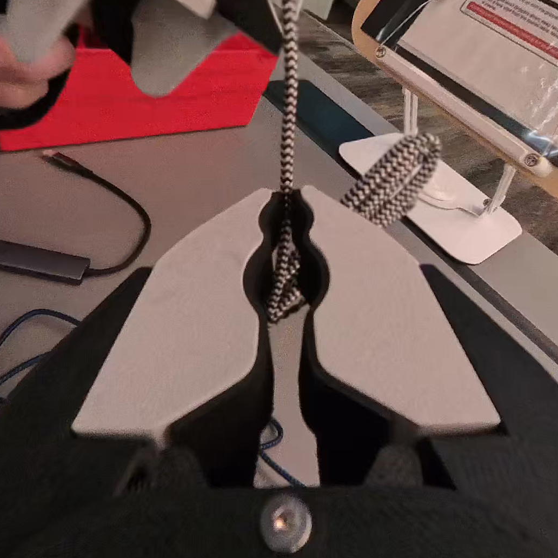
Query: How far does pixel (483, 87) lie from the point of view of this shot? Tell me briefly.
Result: 38.5 centimeters, roughly.
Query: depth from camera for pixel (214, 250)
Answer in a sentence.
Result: Its depth is about 10.1 centimeters.
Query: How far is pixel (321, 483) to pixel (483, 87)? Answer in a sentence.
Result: My estimate is 36.1 centimeters.
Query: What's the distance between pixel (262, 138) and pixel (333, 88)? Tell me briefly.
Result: Just about 23.7 centimeters.
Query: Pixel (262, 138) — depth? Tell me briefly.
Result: Close to 51.3 centimeters.
